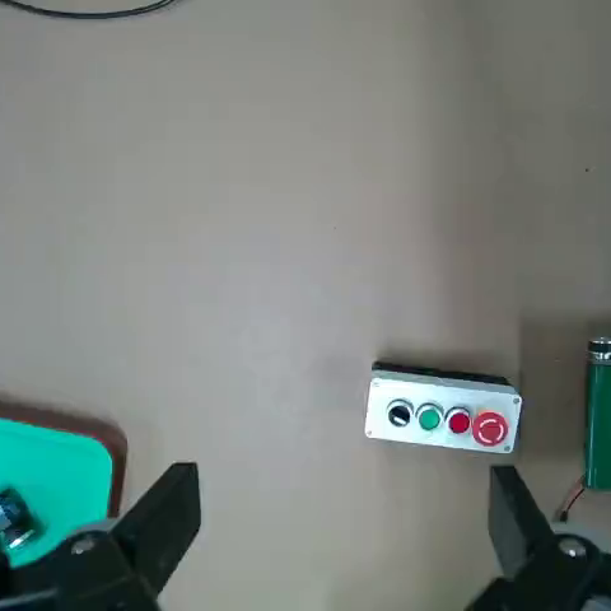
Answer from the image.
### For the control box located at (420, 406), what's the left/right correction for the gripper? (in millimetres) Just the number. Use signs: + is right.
54

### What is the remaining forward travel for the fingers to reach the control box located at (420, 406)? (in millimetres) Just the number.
387

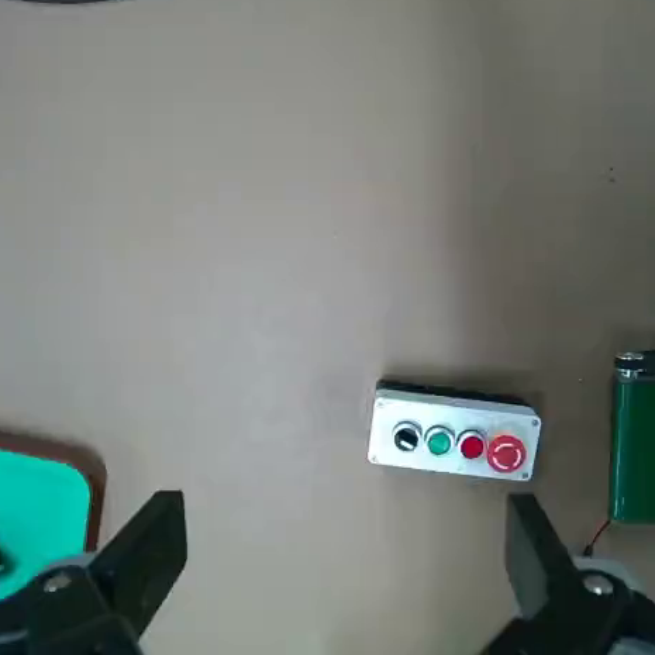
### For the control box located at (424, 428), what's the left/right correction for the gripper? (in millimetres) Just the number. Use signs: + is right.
49

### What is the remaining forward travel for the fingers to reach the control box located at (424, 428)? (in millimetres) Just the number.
390

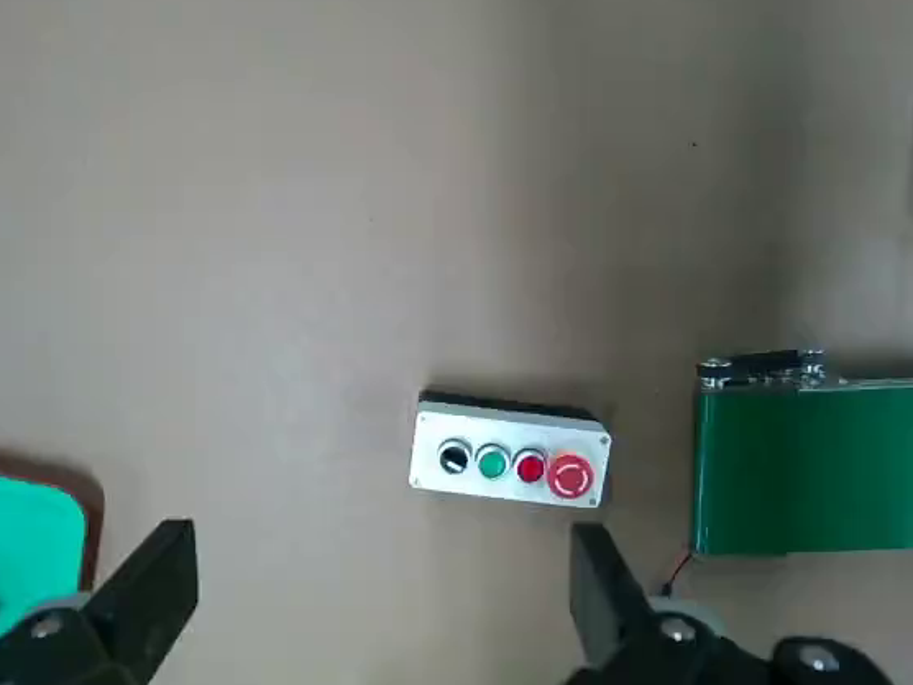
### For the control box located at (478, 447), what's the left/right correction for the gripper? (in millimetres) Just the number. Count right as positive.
51

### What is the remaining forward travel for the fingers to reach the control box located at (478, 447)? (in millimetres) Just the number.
390

